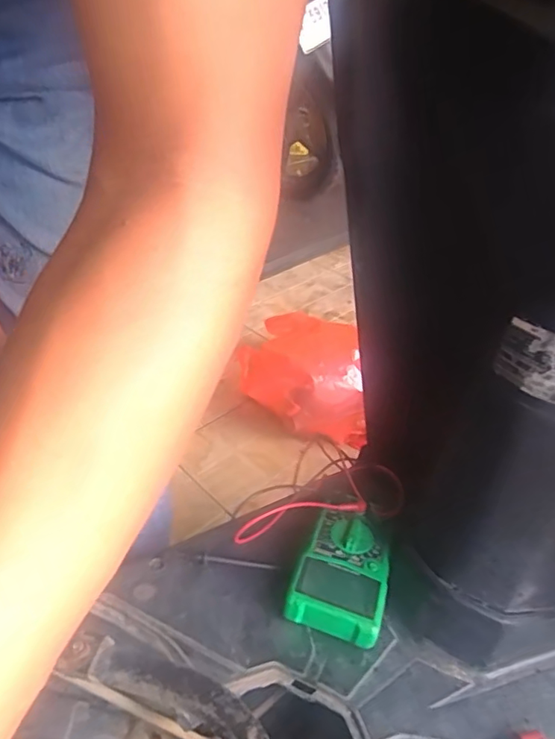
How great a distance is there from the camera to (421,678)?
1.390 feet

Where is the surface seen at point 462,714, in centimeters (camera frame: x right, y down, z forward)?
(13.8, 25.9, 40.2)

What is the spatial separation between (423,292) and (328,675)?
1.020 feet

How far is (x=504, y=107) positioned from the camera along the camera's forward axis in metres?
0.341

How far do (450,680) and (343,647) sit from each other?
8.6 centimetres

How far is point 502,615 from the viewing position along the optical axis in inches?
16.39

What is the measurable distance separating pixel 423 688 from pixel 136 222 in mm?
416

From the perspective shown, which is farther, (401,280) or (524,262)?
(401,280)

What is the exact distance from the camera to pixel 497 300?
0.380 metres

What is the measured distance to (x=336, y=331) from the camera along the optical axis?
42.56 inches

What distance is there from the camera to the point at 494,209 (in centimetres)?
36.7

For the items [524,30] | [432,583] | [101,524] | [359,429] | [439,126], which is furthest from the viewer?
[359,429]

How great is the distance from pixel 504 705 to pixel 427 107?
454 millimetres

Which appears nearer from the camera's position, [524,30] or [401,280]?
[524,30]

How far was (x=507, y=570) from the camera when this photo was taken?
39.9 cm

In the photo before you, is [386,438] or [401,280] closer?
[401,280]

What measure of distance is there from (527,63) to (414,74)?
0.275 feet

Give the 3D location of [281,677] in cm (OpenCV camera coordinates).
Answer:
(0.3, 23.6, 41.1)

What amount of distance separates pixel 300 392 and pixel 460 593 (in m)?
0.629

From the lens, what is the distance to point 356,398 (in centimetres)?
103.9

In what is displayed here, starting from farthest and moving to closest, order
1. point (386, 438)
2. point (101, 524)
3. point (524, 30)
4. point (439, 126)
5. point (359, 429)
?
point (359, 429) > point (386, 438) > point (439, 126) > point (524, 30) > point (101, 524)

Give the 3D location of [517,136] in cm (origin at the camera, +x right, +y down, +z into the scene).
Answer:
(15.5, -15.0, 34.3)

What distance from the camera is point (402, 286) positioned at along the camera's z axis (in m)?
0.450
